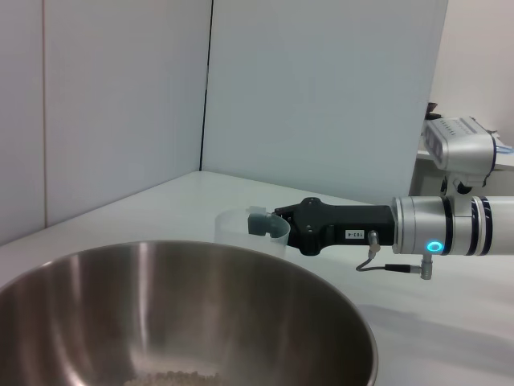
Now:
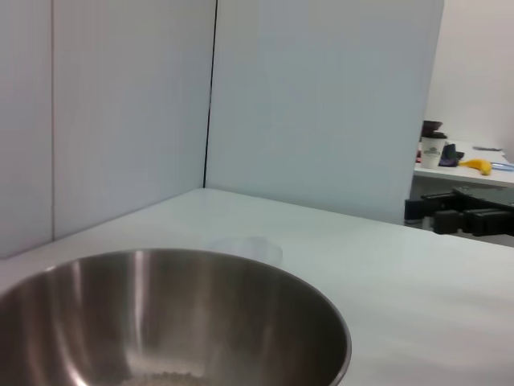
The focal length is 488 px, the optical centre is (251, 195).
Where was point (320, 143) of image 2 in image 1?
[322, 125]
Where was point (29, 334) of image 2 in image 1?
[25, 336]
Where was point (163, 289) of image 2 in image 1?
[168, 284]
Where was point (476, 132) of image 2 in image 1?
[472, 114]
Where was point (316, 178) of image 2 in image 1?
[317, 161]
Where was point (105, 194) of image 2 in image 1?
[100, 177]
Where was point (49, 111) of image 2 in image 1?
[41, 89]
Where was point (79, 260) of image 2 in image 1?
[78, 254]
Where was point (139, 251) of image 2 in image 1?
[143, 243]
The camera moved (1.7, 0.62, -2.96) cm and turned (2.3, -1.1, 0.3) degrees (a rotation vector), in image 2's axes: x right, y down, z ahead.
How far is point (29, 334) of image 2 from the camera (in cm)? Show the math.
Same point in image 1: (25, 336)
Lens distortion: small
Corrected for the turn = (25, 336) rotated by (-2.3, 1.1, -0.3) degrees = (34, 357)
Parallax in y = 357 - 334 = 23 px
Pixels from centre = 357 - 195 = 162 px
Depth = (focal length × move down - pixels from centre × move ahead) / parallax = (488 × 0.62 - 162 × (-2.96)) / 23 = (302.56 - (-479.52)) / 23 = 782.08 / 23 = 34.0 cm
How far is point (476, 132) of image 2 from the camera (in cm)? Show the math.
Same point in image 1: (472, 114)
Lens distortion: small
Corrected for the turn = (472, 114) rotated by (-2.3, 1.1, -0.3) degrees = (482, 132)
Parallax in x = 482 - 476 = 6 px, too small to triangulate
Depth ≈ 256.8 cm
